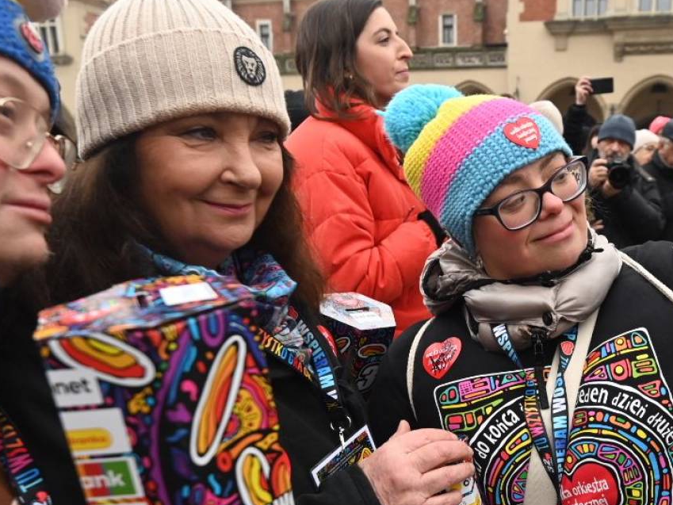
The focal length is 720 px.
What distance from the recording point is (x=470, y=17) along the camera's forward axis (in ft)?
102

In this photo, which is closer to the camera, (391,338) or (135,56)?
(135,56)

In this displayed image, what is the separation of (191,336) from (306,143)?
2060 mm

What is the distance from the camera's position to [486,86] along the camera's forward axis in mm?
26376

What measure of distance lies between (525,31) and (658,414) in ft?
85.4

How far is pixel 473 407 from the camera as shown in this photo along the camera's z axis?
1.43 m

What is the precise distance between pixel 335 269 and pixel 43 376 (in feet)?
4.84

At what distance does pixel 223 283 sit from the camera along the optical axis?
0.91 m

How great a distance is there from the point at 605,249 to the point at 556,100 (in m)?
26.9

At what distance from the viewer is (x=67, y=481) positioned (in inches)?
42.9

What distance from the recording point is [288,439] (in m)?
1.27

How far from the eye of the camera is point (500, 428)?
1401mm

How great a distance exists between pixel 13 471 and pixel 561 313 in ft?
3.11

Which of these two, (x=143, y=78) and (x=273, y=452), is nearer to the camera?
(x=273, y=452)

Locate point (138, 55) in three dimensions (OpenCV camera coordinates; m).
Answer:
(-0.35, -0.36, 1.51)

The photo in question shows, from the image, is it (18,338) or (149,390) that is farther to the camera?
(18,338)

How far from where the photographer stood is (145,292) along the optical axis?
0.86m

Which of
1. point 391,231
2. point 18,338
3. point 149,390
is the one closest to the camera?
point 149,390

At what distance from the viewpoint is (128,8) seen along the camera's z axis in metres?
1.61

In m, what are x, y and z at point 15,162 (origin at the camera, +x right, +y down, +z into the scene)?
(-0.39, -0.11, 1.04)

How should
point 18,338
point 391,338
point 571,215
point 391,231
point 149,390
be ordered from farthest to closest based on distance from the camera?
1. point 391,231
2. point 391,338
3. point 571,215
4. point 18,338
5. point 149,390

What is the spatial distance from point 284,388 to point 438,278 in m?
0.47

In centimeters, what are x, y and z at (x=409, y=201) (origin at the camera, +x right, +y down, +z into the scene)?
(30, -20, 286)
